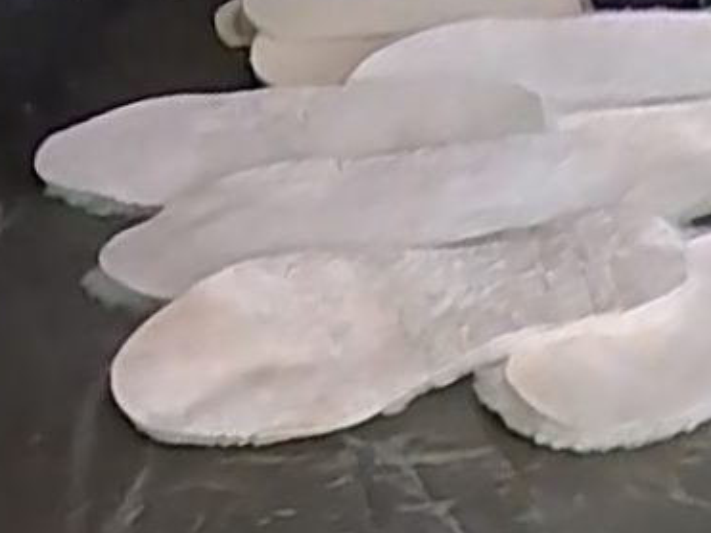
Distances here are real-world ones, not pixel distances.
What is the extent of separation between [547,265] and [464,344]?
0.065 meters

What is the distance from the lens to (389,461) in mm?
569

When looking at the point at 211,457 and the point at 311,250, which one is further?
the point at 311,250

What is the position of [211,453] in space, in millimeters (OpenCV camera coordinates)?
(-63, 82, 554)

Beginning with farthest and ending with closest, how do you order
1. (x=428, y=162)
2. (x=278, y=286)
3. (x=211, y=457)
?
(x=428, y=162)
(x=278, y=286)
(x=211, y=457)

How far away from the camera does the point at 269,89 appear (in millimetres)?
733

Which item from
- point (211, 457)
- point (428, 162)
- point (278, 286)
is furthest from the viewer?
point (428, 162)

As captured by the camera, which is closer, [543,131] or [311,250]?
[311,250]

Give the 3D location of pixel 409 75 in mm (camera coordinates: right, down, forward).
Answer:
(31, -110, 754)

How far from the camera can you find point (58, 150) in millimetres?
687

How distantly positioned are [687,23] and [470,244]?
0.794ft

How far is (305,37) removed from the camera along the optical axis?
776 mm

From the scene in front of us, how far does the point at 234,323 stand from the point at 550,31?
1.036ft

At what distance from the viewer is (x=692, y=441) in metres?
0.589

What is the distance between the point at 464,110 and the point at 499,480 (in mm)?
238

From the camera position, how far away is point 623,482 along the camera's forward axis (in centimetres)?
57.1

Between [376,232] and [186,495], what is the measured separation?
0.182 m

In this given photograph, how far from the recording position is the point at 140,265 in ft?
2.090

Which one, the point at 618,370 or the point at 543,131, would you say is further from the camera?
the point at 543,131

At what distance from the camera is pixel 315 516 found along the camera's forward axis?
1.772 feet

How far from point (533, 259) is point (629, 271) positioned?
4.6cm

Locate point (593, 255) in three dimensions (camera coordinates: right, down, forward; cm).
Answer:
(11.5, -0.5, 63.2)

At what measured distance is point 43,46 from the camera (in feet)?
2.582
